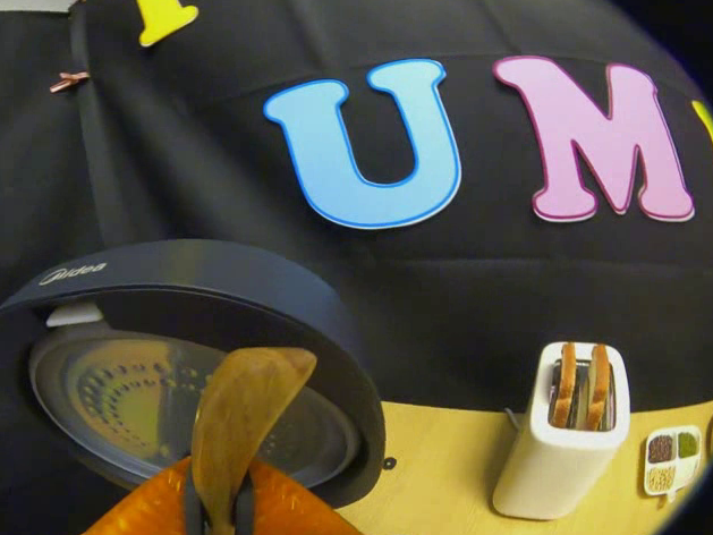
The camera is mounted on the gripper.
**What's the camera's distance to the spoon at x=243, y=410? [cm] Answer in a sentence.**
The spoon at x=243, y=410 sits about 9.8 cm away.

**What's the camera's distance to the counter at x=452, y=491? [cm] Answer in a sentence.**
The counter at x=452, y=491 sits about 42.7 cm away.

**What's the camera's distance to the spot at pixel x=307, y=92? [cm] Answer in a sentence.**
The spot at pixel x=307, y=92 sits about 63.9 cm away.

